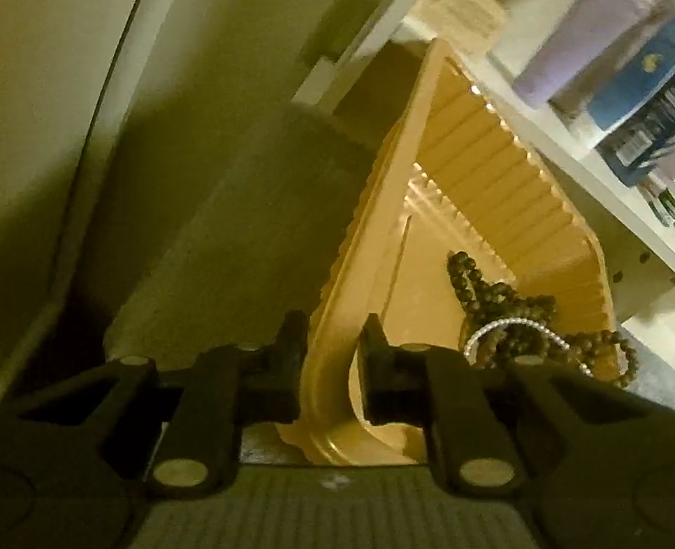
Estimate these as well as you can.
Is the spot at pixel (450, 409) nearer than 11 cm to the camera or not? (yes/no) yes
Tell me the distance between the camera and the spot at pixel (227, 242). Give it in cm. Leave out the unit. 25.8
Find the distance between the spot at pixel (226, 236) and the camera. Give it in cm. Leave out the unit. 25.9
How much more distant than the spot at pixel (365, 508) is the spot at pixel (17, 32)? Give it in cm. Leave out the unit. 16.4
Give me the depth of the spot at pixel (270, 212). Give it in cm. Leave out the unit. 28.1
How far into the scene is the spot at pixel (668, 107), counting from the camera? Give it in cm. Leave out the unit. 34.3
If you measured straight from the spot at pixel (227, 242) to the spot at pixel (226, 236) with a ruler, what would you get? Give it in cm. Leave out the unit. 0.3
